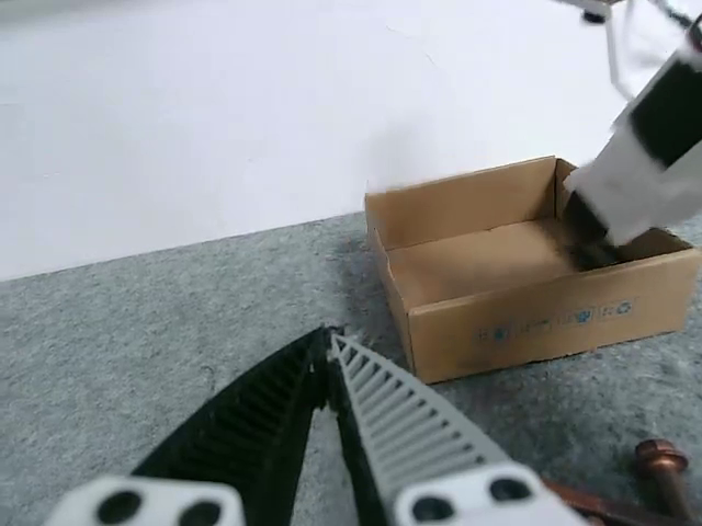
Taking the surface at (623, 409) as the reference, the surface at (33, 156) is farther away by 17.9 centimeters.
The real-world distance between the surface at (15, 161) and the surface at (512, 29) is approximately 42.8 centimeters.
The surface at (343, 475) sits 23.7 centimeters from the camera.
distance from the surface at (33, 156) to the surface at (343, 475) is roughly 37.4 centimeters
